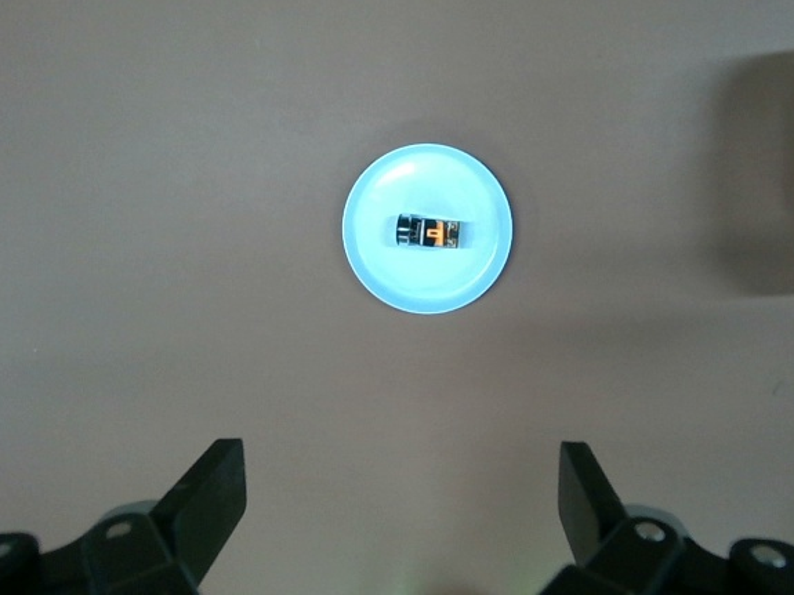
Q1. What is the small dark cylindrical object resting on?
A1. A round plate

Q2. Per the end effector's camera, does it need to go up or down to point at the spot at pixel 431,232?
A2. up

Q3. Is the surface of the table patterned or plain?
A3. The table surface is plain, with no printed pattern.

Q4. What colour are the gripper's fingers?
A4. The gripper's fingers are black.

